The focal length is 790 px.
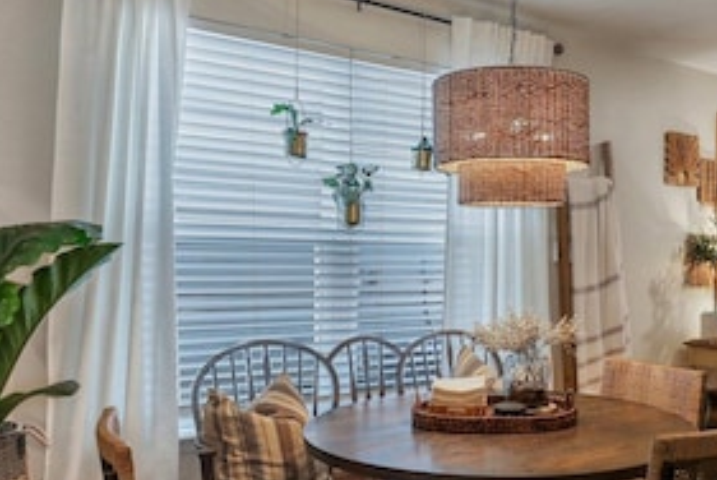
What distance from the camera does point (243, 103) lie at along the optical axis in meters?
3.31

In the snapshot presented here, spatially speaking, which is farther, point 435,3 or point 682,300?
point 682,300

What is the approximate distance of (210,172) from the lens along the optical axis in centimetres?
325

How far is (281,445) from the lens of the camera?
8.68ft

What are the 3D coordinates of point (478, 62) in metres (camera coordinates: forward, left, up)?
(3.63, -0.57, 0.82)

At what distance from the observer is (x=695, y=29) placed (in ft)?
12.8

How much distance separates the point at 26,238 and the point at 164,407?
923 millimetres

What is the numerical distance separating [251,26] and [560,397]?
1.89 m

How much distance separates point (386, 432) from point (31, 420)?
1283 mm

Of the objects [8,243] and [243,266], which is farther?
[243,266]

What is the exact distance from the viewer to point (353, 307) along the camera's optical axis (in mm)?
3514

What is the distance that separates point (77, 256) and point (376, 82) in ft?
5.49

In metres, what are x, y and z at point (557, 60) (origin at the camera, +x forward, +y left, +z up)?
(4.01, -1.05, 0.94)

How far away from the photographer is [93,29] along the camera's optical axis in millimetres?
2911

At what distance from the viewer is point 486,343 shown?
2497 millimetres

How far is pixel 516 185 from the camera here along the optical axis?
2661 millimetres

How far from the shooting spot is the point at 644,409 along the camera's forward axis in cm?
258

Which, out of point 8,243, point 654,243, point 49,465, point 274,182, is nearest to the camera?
point 8,243

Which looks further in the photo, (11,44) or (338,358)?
(338,358)

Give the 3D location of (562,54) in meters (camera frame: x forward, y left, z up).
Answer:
(4.02, -1.08, 0.97)

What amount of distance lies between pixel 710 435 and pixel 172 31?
90.8 inches

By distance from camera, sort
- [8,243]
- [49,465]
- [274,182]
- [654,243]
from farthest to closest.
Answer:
[654,243] > [274,182] > [49,465] > [8,243]

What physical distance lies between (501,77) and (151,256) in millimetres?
1397
